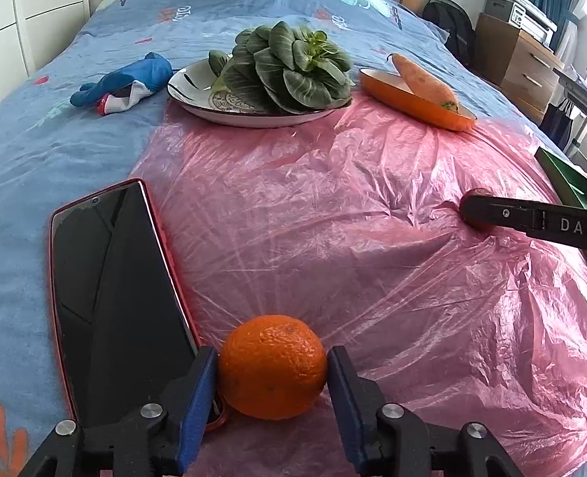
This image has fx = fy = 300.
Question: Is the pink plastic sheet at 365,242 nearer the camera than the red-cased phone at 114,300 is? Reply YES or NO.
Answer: NO

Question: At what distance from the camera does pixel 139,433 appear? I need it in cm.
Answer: Pixel 139,433 sits about 5.6 cm away.

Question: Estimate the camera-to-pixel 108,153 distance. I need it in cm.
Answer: About 20.0 cm.

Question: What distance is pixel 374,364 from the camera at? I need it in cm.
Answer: Looks like 12.5 cm.

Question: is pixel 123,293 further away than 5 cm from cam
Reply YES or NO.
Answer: YES

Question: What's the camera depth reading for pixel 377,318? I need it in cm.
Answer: I'd estimate 13.9 cm.

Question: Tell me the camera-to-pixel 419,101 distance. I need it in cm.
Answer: It's about 29.3 cm away.

